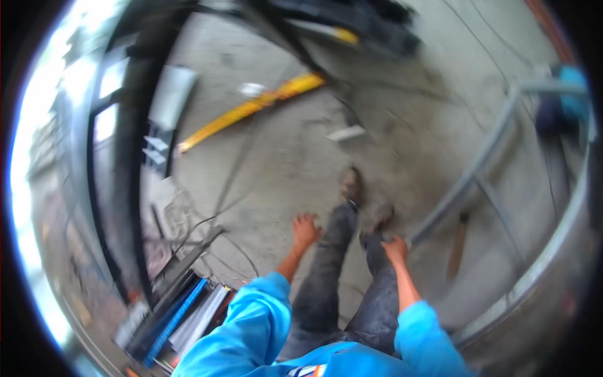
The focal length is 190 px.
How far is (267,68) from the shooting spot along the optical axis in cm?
82.3

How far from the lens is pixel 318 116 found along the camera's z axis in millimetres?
829

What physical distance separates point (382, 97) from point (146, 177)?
5.554 feet

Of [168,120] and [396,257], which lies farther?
[168,120]

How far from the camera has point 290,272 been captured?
17.67 inches

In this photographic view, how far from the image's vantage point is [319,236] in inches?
24.54

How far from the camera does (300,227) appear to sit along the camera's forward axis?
0.588 meters

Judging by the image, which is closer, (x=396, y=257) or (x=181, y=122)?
(x=396, y=257)

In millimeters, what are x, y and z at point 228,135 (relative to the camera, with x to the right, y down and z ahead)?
(-440, -276, 977)

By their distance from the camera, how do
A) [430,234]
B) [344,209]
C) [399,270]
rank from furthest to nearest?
1. [430,234]
2. [344,209]
3. [399,270]

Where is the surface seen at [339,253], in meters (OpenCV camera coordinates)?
(0.102, 0.216, 0.586)

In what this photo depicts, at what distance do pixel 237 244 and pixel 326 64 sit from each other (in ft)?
3.938

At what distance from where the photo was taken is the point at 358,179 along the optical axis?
0.910 m

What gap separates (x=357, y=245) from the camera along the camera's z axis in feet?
3.514

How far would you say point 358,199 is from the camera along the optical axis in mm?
940

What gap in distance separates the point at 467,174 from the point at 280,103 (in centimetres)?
93.9

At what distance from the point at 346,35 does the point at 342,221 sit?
0.640 metres

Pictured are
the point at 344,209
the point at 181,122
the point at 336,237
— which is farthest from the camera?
the point at 181,122

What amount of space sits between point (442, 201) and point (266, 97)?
38.82 inches

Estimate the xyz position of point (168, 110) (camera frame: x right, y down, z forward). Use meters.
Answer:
(-0.885, -0.476, 0.919)

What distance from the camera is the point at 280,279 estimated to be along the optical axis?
403 millimetres

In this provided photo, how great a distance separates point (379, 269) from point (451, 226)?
0.629 meters

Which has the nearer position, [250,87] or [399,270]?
[399,270]
